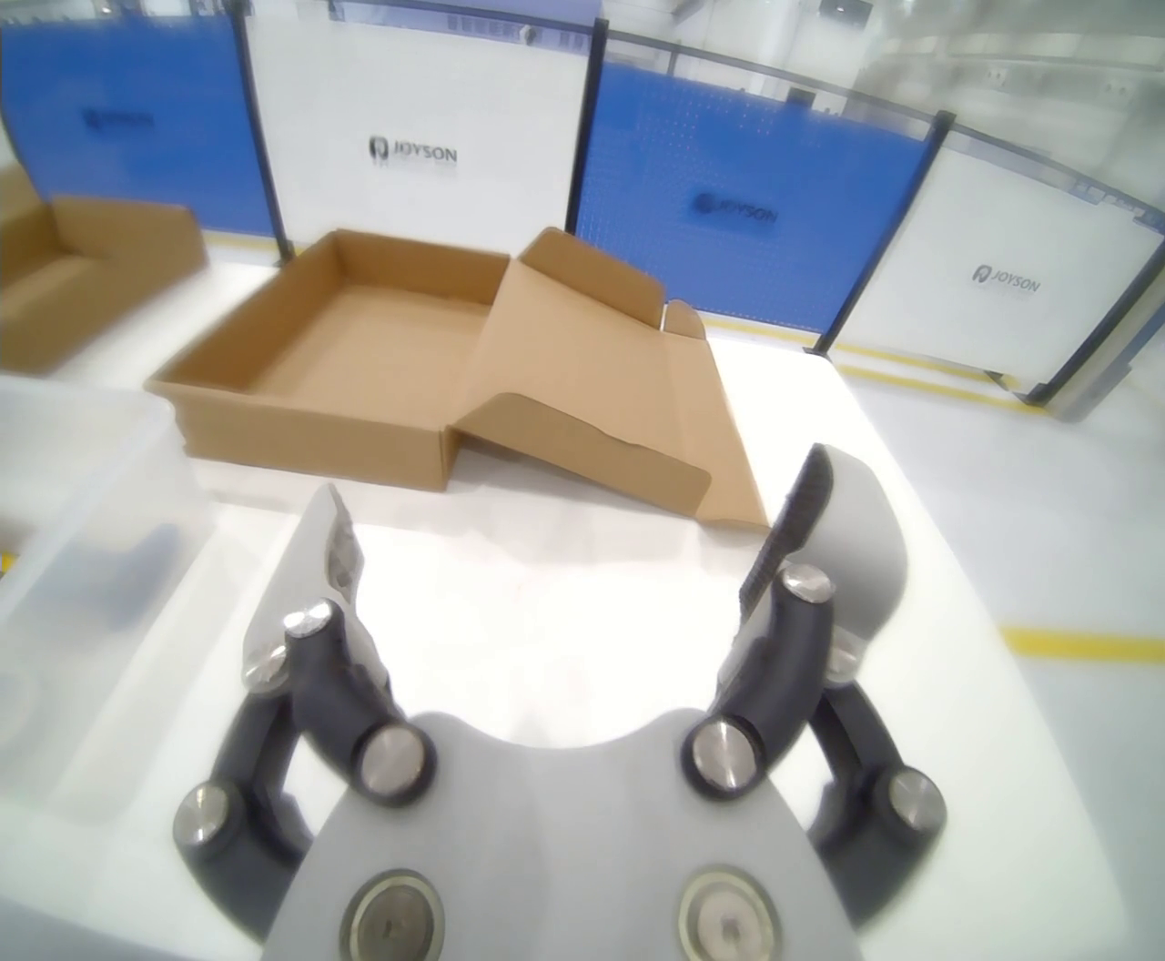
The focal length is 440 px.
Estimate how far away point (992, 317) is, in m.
2.306
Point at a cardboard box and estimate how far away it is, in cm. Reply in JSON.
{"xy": [374, 351], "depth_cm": 45.6}
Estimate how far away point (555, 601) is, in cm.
29.4
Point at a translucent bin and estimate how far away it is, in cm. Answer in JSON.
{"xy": [106, 515], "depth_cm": 20.3}
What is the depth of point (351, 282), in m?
0.540
